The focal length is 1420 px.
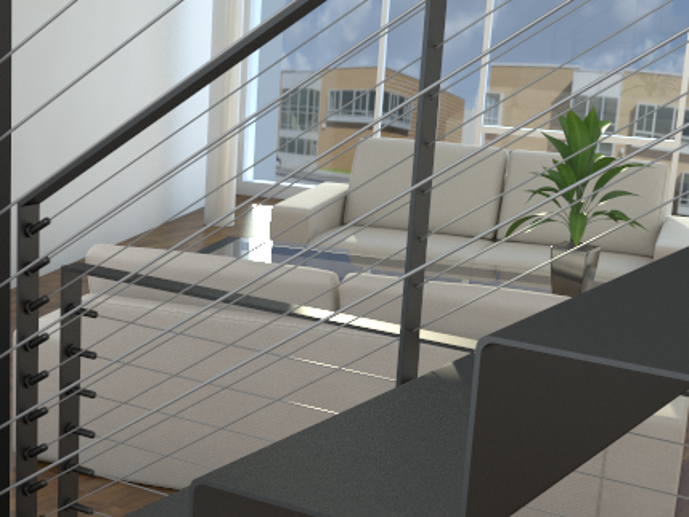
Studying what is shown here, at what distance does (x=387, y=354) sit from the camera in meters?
3.21

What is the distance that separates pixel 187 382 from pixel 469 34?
14.9 feet

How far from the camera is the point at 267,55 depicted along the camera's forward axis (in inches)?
307

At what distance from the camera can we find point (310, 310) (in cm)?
229

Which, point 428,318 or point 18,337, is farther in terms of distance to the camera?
point 428,318

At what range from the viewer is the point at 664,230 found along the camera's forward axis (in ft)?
18.0

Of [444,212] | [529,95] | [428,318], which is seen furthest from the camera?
[529,95]

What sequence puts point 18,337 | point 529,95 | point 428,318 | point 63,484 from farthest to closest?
1. point 529,95
2. point 428,318
3. point 63,484
4. point 18,337

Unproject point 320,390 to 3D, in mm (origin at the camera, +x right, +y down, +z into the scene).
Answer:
(-56, 305, 3264)

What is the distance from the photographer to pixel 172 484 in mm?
3403

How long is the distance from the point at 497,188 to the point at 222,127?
1597 millimetres

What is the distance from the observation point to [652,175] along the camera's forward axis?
225 inches

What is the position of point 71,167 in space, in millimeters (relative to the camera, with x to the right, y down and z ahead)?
(-445, -148, 2310)

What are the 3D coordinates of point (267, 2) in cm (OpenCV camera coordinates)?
(-42, -137, 776)

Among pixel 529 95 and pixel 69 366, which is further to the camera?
pixel 529 95

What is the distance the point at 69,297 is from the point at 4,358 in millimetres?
1229

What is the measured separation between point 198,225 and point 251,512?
5.71 meters

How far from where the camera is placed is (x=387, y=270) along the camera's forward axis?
474 cm

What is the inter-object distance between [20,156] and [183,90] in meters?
3.30

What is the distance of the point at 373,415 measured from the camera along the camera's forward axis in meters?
1.36

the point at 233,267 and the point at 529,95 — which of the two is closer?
the point at 233,267

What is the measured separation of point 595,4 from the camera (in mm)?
7363

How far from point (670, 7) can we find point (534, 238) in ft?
6.97
